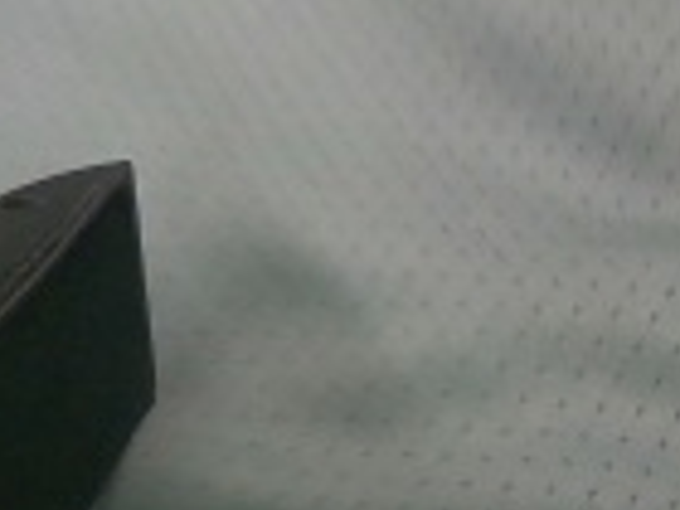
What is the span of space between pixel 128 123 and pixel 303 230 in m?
0.03

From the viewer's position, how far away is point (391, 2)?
13.0cm

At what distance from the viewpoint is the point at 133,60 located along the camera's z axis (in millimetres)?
131

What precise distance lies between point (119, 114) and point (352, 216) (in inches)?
1.23

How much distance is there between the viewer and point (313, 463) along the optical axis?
0.308 feet

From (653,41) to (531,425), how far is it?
5.4cm

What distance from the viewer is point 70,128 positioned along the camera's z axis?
129 millimetres

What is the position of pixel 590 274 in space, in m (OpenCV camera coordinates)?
(0.026, 0.002, 0.107)

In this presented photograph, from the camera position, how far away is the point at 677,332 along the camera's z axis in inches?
3.71

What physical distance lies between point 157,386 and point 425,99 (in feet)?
0.16

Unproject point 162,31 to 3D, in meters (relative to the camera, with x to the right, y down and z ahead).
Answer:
(-0.021, -0.028, 0.132)

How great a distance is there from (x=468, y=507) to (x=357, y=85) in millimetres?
56

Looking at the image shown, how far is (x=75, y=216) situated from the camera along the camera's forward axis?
0.09 metres

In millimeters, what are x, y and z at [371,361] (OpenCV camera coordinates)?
(4, 11, 110)

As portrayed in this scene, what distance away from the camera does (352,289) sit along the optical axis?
0.12m

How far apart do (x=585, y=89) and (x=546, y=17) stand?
0.037 feet

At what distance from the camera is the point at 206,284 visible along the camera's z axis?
0.353ft

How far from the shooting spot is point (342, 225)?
121 millimetres
